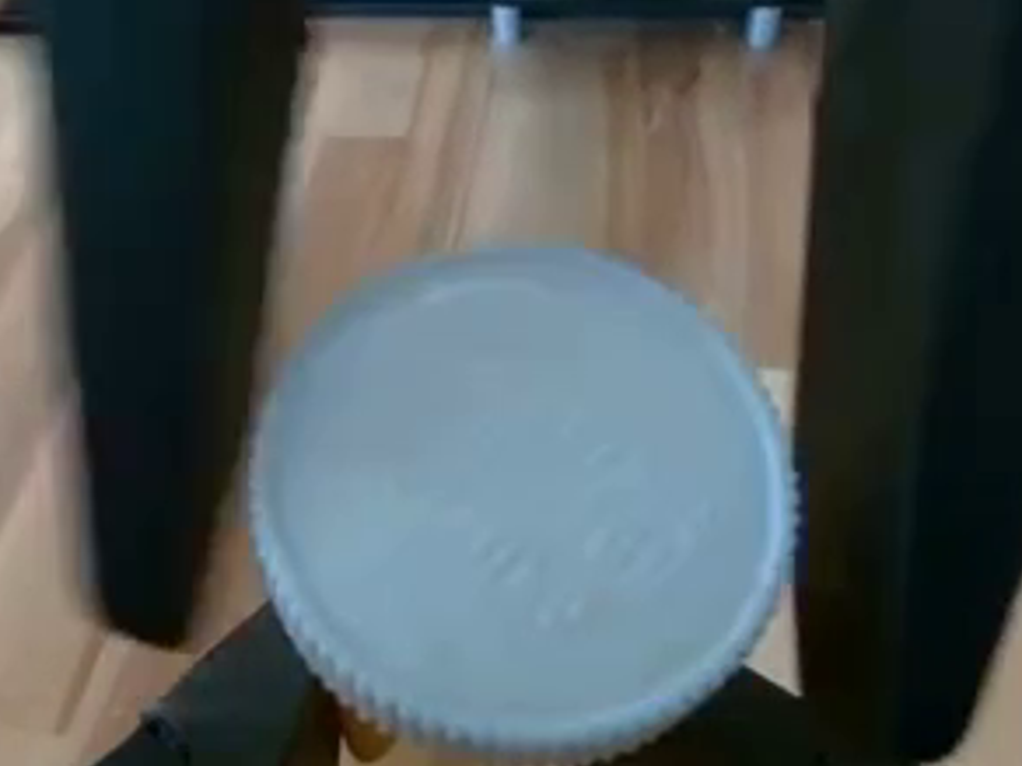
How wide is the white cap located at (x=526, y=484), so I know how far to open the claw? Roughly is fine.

0.03 m

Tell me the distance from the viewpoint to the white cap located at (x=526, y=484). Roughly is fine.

0.07 m

